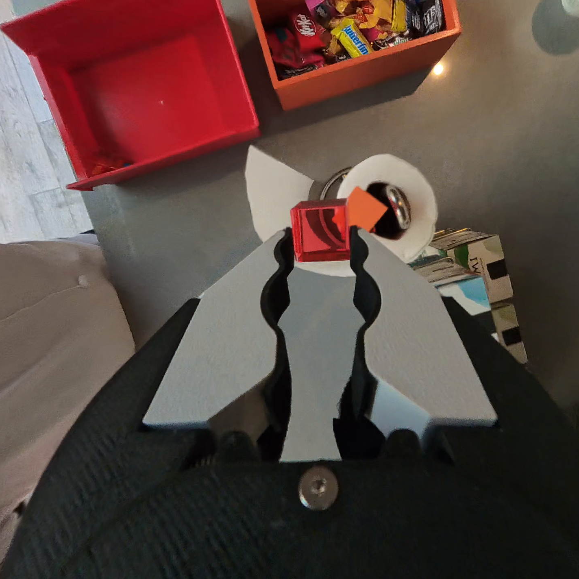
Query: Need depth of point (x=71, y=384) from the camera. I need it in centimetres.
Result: It's 49.1 cm away.
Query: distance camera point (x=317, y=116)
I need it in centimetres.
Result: About 50.4 cm.
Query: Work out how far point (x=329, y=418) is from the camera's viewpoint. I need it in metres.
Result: 0.630 m or so.
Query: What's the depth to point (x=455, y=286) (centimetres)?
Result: 27.5 cm or so.
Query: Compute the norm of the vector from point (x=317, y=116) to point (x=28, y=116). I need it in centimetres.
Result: Roughly 175.7 cm in a straight line.
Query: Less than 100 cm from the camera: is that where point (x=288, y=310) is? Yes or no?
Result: yes
